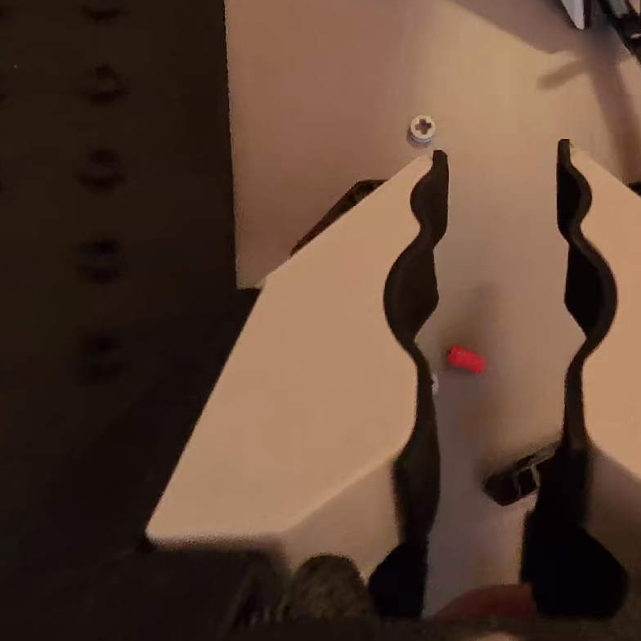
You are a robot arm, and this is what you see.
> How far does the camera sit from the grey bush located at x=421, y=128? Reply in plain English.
The depth is 186 mm.
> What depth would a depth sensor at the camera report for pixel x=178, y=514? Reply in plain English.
Roughly 74 mm from the viewpoint.
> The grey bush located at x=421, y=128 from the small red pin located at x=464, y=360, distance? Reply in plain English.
Approximately 68 mm.
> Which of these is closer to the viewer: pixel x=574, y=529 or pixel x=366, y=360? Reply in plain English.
Pixel x=366, y=360, I think.
